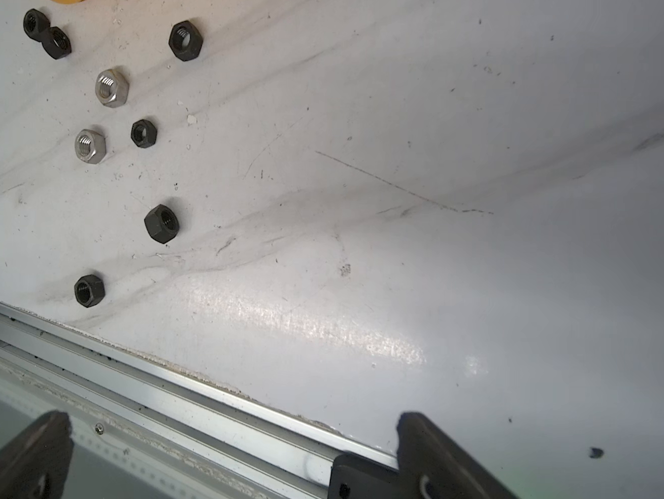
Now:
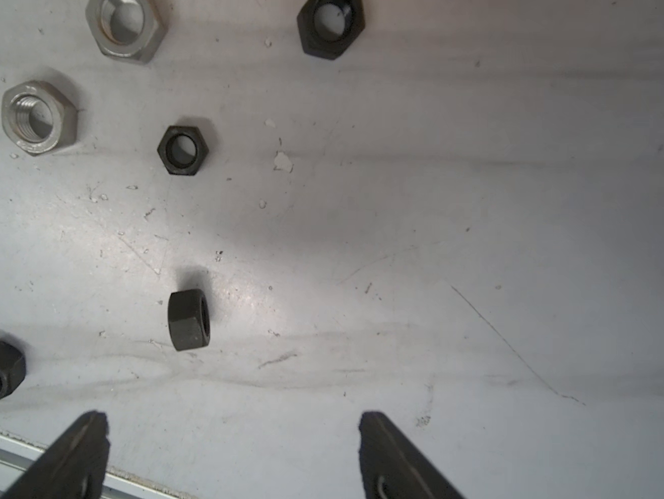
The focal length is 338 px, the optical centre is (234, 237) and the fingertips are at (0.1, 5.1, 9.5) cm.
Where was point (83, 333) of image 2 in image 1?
[125, 259]
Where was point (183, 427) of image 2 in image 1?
[186, 314]
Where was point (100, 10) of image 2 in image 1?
[98, 88]
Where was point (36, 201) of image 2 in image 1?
[96, 190]
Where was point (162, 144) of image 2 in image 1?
[132, 133]
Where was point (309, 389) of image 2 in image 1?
[252, 263]
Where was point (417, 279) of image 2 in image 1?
[290, 155]
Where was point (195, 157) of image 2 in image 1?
[147, 134]
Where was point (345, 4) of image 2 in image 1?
[184, 30]
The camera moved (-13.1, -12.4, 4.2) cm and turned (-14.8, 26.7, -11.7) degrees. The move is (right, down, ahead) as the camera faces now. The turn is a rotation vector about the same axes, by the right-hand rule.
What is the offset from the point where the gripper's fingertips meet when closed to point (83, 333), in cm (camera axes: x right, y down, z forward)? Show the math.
Same point in image 1: (125, 259)
Lens distortion: small
With the camera's turn undone = (125, 259) rotated by (14.8, -26.7, 11.7) degrees = (-99, 110)
Parallax in y = 110 - 333 = -223 px
Pixels from centre = 110 - 237 = -127 px
Depth = (focal length * move down - pixels from centre * move ahead) / parallax = (338 * (-12.4) - (-127) * 4.2) / (-223) = (-4191.2 - (-533.4)) / (-223) = -3657.8 / (-223) = 16.4 cm
Right of the camera ~ -7.3 cm
Down from the camera ~ 4.3 cm
From the fingertips = (right, down, depth) - fingertips = (-7.3, 4.3, 16.4) - (0.1, 5.1, 9.5) = (-7.4, -0.8, 6.9) cm
Would closing now pinch that exact spot? no
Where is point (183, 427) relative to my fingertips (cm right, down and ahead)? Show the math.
Same point in image 1: (186, 314)
Lens distortion: small
With the camera's turn undone = (186, 314) rotated by (14.8, -26.7, 11.7) degrees = (-6, 199)
Parallax in y = 199 - 427 = -228 px
Pixels from centre = 199 - 237 = -38 px
Depth = (focal length * move down - pixels from centre * move ahead) / parallax = (338 * (-12.4) - (-38) * 4.2) / (-228) = (-4191.2 - (-159.6)) / (-228) = -4031.6 / (-228) = 17.7 cm
Right of the camera ~ -2.6 cm
Down from the camera ~ 9.3 cm
From the fingertips = (right, down, depth) - fingertips = (-2.6, 9.3, 17.7) - (0.1, 5.1, 9.5) = (-2.7, 4.2, 8.2) cm
Would closing now pinch that exact spot? no
